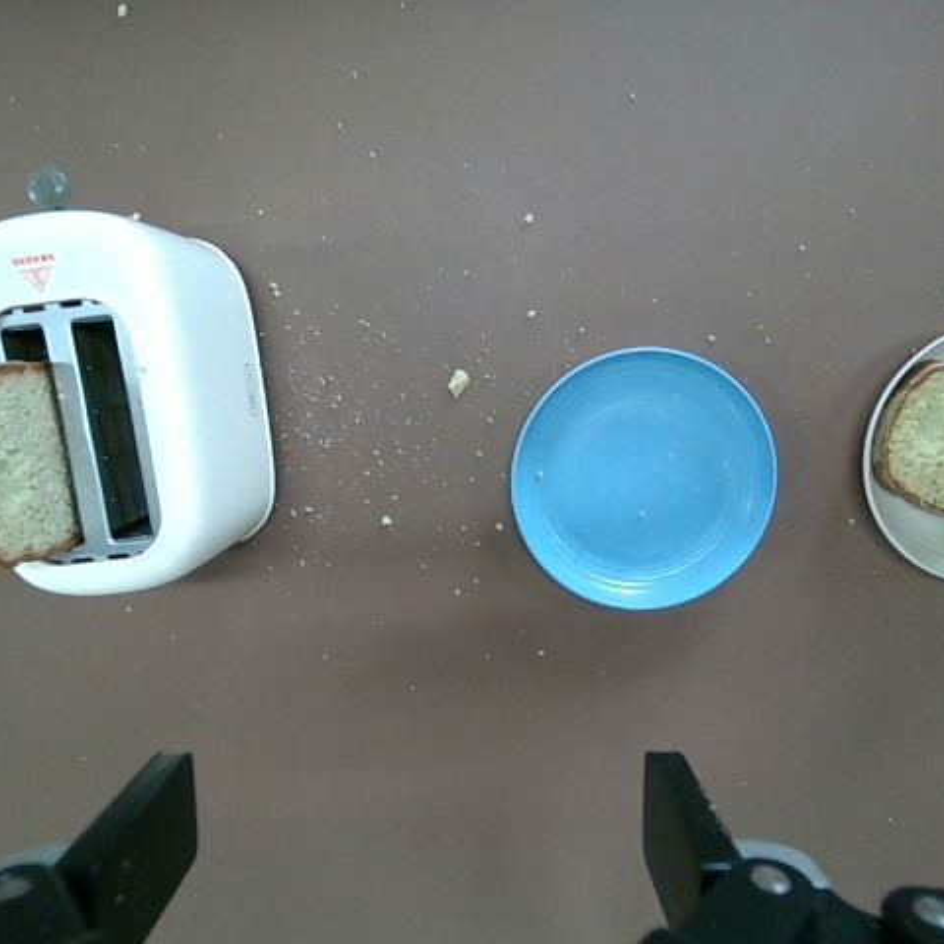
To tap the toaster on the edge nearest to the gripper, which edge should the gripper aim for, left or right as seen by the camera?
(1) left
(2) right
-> (2) right
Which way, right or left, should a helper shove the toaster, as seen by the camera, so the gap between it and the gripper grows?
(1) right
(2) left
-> (2) left
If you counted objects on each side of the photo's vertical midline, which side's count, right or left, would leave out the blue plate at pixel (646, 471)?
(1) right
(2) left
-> (2) left
